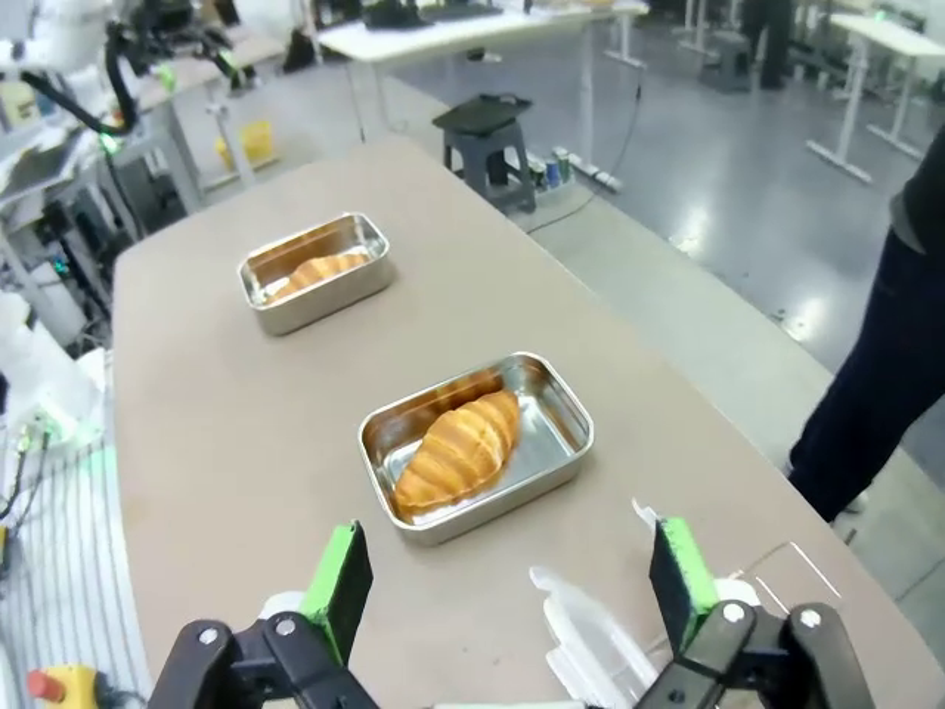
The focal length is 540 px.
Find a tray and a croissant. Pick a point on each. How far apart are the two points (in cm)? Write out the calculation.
Tray: pixel (555, 436), depth: about 49.8 cm
Croissant: pixel (461, 457), depth: about 45.0 cm
Offset in the image plane: about 8.9 cm
Depth offset = 49.8 - 45.0 = 4.8 cm
Total distance = sqrt(offset in the image plane^2 + depth offset^2) = sqrt(8.9^2 + 4.8^2) = 10.1 cm
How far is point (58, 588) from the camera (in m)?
0.557
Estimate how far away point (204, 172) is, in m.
2.744
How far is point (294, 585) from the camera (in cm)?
42.3
